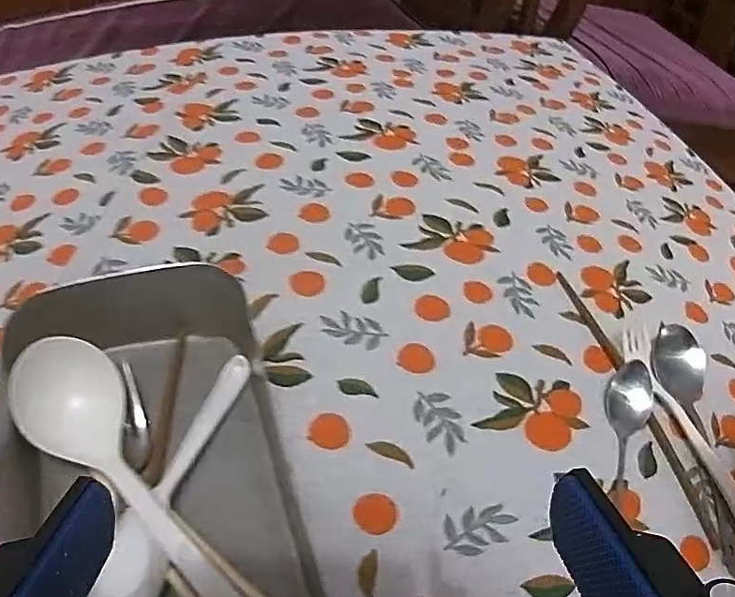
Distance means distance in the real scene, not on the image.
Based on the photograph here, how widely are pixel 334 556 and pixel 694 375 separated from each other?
241 millimetres

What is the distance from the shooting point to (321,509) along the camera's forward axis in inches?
10.03

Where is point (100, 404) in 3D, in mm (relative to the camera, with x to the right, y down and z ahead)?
(-124, 49, 244)

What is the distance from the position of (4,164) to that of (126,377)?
11.04 inches

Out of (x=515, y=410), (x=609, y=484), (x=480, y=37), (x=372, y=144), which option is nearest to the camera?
(x=609, y=484)

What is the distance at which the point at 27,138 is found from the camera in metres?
0.446

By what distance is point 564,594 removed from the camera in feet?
0.768

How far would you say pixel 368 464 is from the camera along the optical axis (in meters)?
0.274

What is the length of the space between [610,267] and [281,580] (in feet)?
1.017

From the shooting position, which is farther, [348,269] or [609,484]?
[348,269]

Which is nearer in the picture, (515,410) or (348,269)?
(515,410)

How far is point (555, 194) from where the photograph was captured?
0.450m

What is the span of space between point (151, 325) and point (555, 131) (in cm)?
41.8

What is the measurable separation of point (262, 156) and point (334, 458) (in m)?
0.263

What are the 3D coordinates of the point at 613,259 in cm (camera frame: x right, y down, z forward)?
(18.4, -3.0, 40.2)

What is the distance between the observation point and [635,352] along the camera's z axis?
33.9cm

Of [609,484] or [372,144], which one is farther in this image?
[372,144]

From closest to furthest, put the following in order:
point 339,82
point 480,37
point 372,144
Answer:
point 372,144 < point 339,82 < point 480,37

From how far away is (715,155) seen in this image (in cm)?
101.7

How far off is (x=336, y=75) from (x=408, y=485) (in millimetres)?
433

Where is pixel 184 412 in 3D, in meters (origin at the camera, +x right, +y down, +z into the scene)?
(-0.093, 0.058, 0.278)

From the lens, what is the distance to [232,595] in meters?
0.219

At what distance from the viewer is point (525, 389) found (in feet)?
1.032
